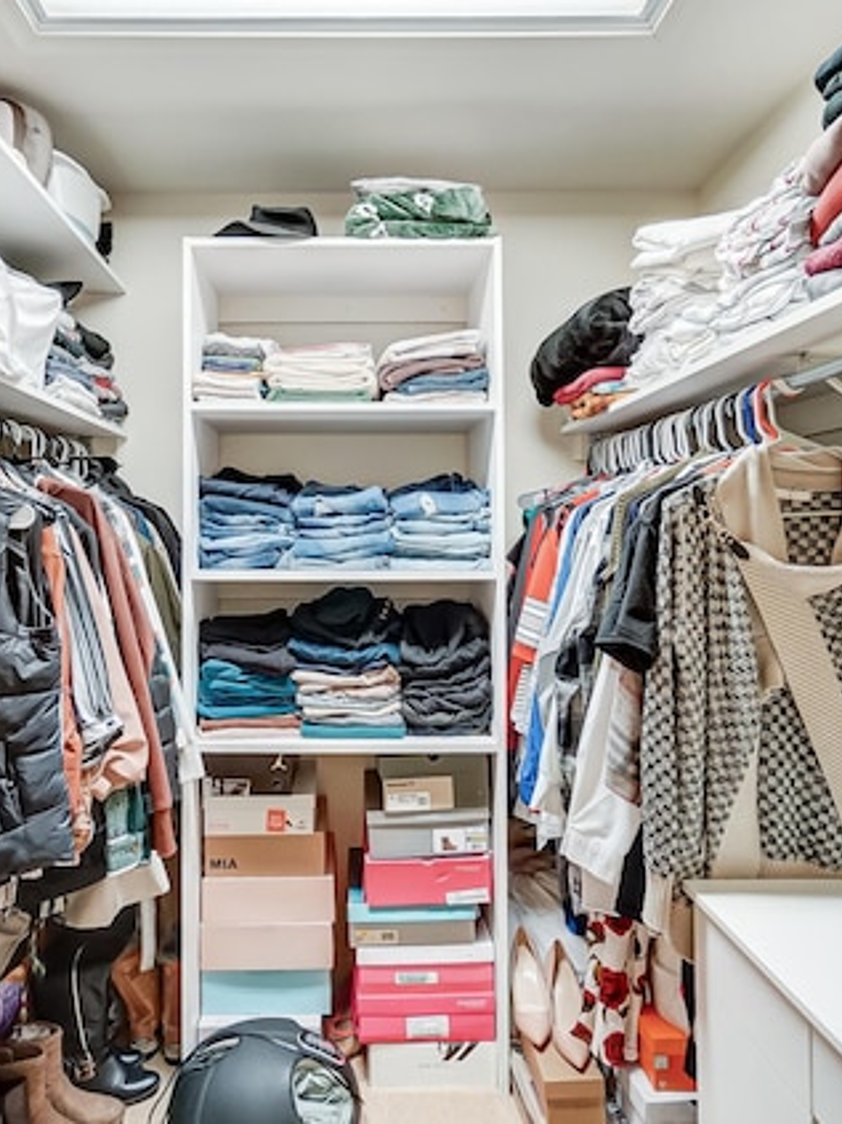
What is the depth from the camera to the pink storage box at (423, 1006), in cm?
196.4
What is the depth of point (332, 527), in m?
2.061
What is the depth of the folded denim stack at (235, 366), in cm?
206.4
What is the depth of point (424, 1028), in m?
1.964
